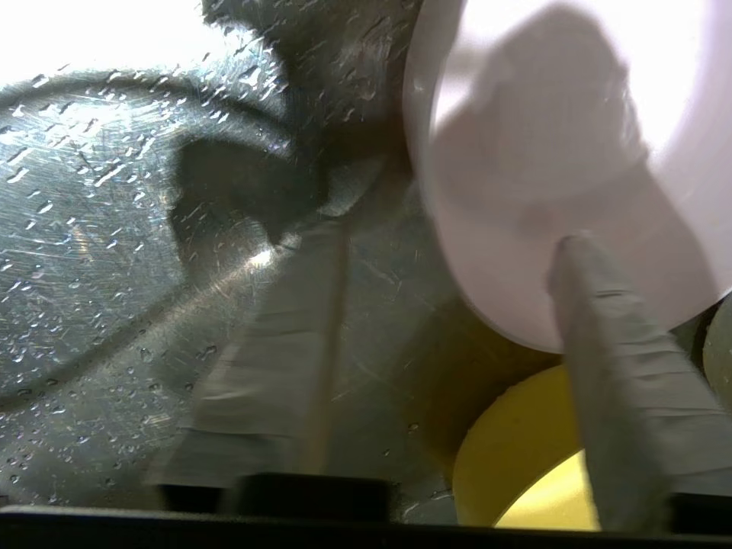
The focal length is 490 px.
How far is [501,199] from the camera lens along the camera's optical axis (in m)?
0.15

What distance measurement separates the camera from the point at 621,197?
15.6 centimetres

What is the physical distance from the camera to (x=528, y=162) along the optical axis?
15.0cm

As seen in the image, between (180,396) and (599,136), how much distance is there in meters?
0.16

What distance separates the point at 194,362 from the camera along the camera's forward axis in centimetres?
16.9

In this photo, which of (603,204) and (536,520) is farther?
(536,520)

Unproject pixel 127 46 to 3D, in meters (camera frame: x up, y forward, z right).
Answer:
(0.053, 0.119, -0.055)

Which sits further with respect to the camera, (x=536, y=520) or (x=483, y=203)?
(x=536, y=520)

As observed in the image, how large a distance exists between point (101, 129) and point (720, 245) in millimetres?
175

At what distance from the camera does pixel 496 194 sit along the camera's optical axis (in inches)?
5.92

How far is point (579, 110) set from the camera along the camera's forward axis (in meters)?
0.15

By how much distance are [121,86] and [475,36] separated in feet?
0.29

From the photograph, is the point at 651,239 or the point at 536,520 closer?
the point at 651,239

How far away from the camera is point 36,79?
118 millimetres

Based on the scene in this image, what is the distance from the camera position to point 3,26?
0.11 meters

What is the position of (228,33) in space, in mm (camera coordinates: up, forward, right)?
(59, 123, -34)

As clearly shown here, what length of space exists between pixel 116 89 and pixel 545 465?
0.16m

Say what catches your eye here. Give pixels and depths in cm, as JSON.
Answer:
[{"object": "yellow-green bowl", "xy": [524, 451], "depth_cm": 16.5}, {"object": "pink bowl", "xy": [599, 152], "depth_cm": 15.3}]
